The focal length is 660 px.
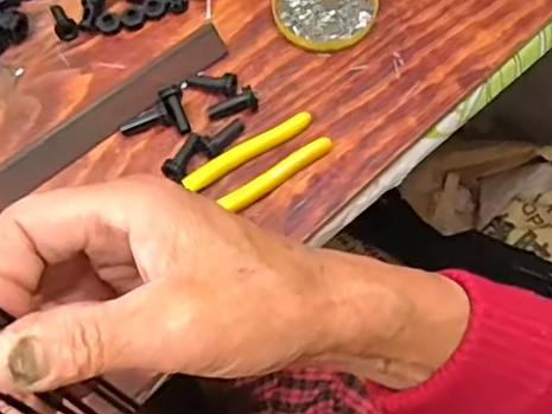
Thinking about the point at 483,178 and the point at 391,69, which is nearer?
the point at 391,69

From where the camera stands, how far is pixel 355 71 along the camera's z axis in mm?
511

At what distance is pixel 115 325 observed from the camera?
205mm

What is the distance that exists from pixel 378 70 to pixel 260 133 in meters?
0.11

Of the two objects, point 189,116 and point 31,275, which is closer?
point 31,275

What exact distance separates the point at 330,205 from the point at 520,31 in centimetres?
21.7

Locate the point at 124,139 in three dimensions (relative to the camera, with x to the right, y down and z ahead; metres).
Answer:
(-0.114, -0.051, 0.494)

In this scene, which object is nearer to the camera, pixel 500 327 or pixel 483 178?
pixel 500 327

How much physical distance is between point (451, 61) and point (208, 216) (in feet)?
1.15

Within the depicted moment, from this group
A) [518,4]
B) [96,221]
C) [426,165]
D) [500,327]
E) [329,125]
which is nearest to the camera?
[96,221]

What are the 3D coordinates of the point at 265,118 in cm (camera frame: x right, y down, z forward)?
(-0.8, -6.8, 50.2)

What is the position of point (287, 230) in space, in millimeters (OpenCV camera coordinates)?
(8, 17, 466)

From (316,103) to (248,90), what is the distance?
5.2cm

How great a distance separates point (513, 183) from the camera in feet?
3.80

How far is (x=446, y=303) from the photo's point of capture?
0.837 ft

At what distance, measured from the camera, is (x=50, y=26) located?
53.8cm

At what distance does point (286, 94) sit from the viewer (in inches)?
20.05

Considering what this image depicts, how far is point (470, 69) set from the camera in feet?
1.67

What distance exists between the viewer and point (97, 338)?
205 millimetres

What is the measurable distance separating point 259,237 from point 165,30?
1.183 feet

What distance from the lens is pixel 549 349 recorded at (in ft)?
0.88

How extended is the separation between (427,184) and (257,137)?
0.70 meters

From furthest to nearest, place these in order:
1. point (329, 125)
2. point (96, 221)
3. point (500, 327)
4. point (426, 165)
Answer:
point (426, 165) → point (329, 125) → point (500, 327) → point (96, 221)
